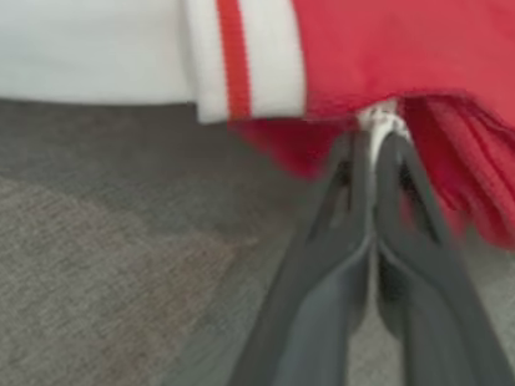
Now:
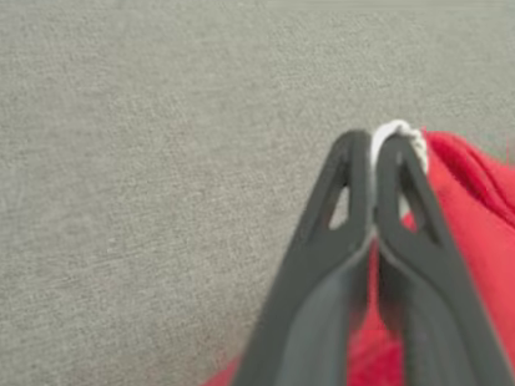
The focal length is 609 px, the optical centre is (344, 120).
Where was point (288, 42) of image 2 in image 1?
out of view
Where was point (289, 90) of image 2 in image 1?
out of view
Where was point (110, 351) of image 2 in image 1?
out of view
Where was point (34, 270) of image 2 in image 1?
out of view
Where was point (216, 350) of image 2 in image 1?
out of view
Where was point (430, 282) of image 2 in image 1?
on the gripper
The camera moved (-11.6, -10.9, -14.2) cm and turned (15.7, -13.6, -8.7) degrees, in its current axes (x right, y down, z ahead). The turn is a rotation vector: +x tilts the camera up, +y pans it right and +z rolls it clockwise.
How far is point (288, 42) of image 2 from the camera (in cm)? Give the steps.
In image 1: out of view, so can't triangulate
Depth by eye: about 37.6 cm
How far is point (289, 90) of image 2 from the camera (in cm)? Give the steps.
In image 1: out of view, so can't triangulate
Depth by eye: about 34.7 cm
